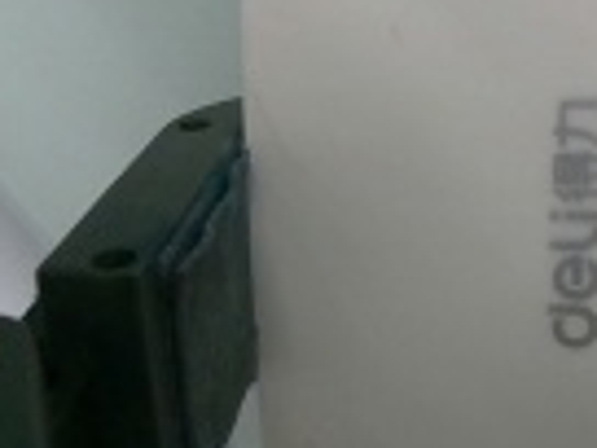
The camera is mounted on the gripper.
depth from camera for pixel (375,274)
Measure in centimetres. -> Roughly 9.0 centimetres.
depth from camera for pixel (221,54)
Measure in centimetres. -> Roughly 16.8 centimetres.
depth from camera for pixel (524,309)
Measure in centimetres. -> Roughly 8.7 centimetres.
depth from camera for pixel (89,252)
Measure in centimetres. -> Roughly 7.5 centimetres.
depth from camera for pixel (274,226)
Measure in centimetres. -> Roughly 9.2 centimetres.
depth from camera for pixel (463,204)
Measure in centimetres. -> Roughly 8.6 centimetres.
